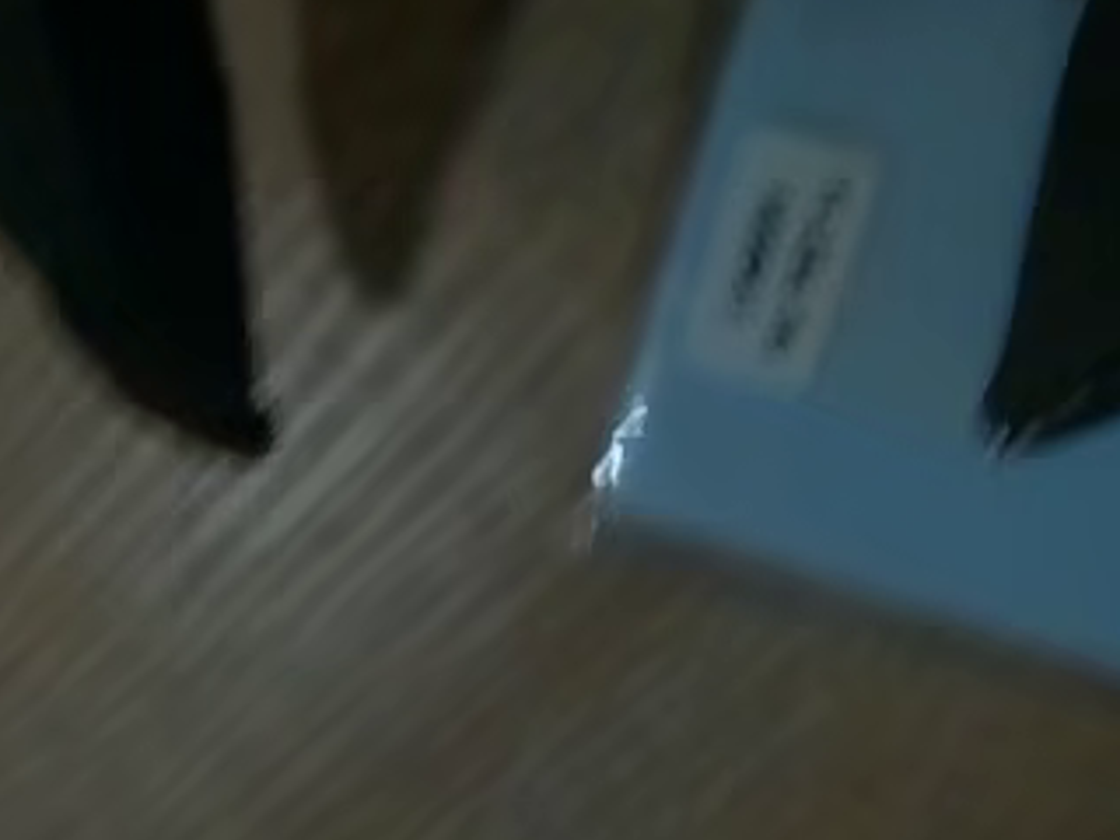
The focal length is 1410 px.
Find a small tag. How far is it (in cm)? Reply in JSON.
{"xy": [799, 194], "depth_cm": 11.4}
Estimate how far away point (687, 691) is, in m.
0.139
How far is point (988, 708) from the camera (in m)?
0.133
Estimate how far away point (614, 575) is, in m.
0.135
